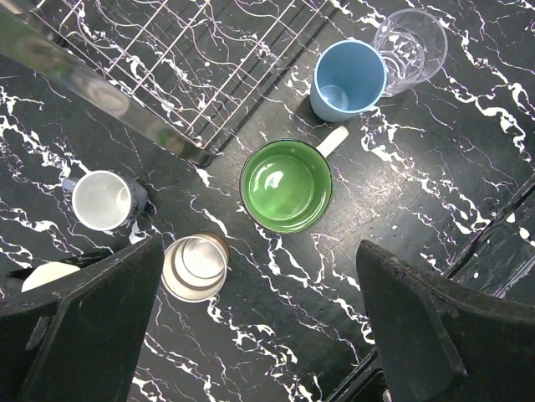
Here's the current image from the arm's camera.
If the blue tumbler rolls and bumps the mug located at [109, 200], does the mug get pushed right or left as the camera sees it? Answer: left
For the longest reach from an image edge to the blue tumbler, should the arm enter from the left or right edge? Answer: left
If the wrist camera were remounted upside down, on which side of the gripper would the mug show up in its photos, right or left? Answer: right
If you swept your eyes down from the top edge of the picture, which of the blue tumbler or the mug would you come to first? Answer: the blue tumbler
